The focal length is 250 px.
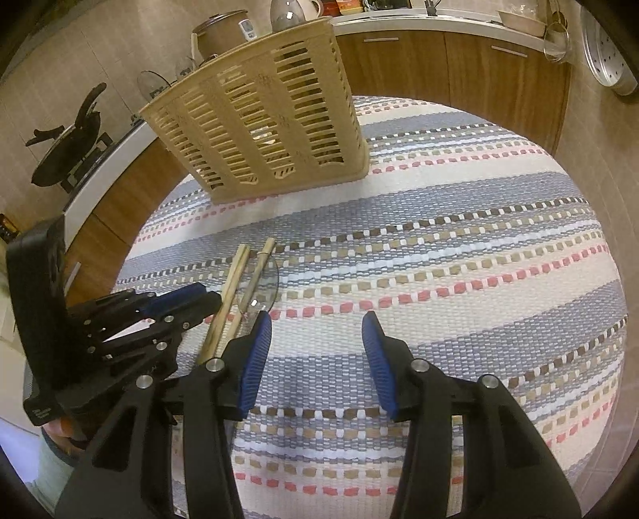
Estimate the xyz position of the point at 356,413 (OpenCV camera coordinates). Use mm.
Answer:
(22, 90, 124)

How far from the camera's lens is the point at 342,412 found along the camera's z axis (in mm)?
126

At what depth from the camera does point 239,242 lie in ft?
0.74

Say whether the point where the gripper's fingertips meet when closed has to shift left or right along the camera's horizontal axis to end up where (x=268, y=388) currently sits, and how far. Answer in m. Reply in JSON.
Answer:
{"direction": "left", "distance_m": 0.035}

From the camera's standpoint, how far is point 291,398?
13.9 centimetres

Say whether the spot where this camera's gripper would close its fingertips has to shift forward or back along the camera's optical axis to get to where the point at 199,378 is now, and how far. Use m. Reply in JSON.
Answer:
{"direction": "back", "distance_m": 0.062}

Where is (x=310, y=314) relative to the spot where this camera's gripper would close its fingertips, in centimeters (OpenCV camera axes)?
(-0.7, 0.0, 3.7)

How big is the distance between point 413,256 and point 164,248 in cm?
28.0

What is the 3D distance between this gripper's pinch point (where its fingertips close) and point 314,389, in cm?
4.5

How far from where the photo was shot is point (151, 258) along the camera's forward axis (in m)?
0.27

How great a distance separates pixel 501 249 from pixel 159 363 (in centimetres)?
23.3

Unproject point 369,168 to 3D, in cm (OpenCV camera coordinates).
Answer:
(4.9, -9.0, 22.2)

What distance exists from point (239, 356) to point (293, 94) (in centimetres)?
16.9

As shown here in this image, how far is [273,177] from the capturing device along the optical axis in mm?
223

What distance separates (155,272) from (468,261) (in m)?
0.32

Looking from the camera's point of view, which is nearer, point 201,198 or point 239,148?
point 239,148

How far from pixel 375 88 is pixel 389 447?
3.844ft

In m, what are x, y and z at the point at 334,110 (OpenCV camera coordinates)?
(0.012, -0.114, 0.161)

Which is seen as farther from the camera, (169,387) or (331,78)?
(331,78)

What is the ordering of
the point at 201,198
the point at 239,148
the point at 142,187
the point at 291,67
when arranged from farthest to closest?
the point at 142,187 → the point at 201,198 → the point at 239,148 → the point at 291,67

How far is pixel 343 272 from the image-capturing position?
175 millimetres

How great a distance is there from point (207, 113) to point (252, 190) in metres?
0.10

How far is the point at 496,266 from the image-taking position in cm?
13.9

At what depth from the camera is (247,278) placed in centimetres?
19.9

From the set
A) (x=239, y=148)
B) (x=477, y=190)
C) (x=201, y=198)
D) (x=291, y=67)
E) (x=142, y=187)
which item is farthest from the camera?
(x=142, y=187)

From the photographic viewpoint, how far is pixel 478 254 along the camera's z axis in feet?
0.49
